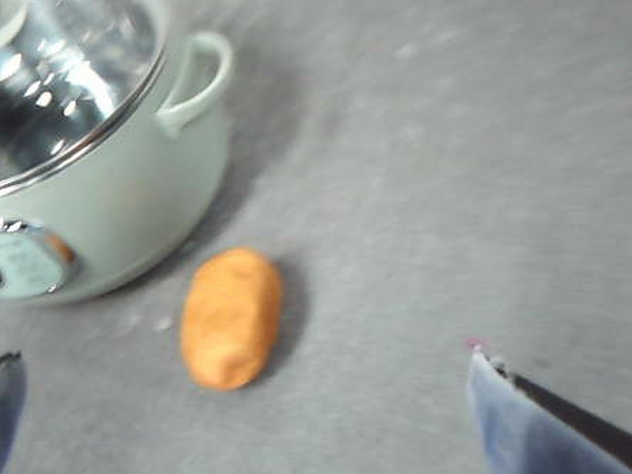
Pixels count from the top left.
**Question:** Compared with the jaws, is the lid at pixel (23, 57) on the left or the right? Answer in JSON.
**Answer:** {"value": "left"}

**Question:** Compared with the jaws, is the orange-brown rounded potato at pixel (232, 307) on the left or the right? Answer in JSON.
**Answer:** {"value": "left"}

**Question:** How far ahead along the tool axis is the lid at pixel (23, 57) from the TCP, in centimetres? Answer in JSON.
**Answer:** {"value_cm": 38.9}

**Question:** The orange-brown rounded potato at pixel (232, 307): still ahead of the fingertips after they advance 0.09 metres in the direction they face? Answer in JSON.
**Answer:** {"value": true}

